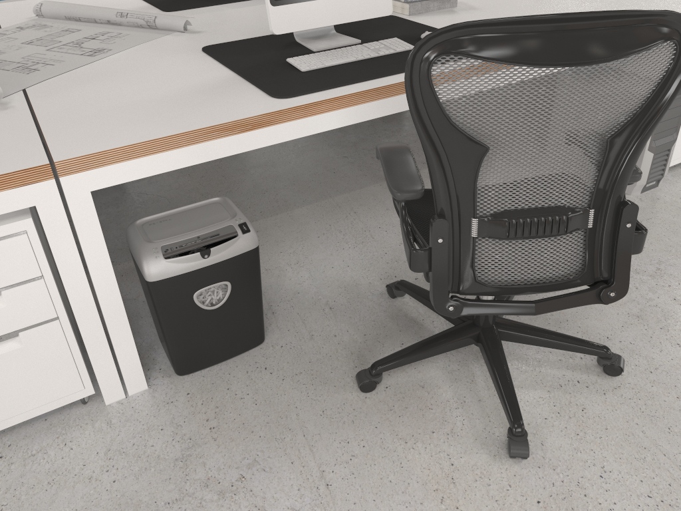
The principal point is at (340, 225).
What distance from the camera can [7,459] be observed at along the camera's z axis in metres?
1.58

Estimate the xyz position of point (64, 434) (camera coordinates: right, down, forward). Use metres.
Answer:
(-0.77, 0.58, 1.65)

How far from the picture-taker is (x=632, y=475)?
147cm

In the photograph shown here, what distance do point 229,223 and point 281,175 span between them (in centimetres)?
130

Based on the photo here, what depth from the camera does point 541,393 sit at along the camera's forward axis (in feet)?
5.61

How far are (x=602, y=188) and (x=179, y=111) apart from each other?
1093mm

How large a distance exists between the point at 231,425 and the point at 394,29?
1.54 metres

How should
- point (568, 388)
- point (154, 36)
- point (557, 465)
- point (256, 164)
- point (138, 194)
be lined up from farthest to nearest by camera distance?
point (256, 164) → point (138, 194) → point (154, 36) → point (568, 388) → point (557, 465)

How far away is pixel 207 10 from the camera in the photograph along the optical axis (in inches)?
108

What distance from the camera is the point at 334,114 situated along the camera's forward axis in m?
1.69

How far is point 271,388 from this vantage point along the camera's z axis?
1762 millimetres

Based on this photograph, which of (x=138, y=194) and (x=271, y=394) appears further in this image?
(x=138, y=194)

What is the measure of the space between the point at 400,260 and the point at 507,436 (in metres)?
0.89

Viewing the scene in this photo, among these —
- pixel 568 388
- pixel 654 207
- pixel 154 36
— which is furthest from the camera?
pixel 654 207

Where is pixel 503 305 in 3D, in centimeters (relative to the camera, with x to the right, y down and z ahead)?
(38, 18, 137)

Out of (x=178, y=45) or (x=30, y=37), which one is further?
(x=30, y=37)

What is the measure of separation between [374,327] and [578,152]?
37.6 inches

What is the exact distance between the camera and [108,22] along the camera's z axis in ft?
8.35

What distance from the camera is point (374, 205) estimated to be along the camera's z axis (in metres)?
2.68

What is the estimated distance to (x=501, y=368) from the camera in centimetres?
165

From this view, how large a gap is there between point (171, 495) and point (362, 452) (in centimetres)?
50

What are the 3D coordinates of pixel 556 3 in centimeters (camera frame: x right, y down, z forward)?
(95, -98, 259)

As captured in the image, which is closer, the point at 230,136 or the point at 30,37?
the point at 230,136
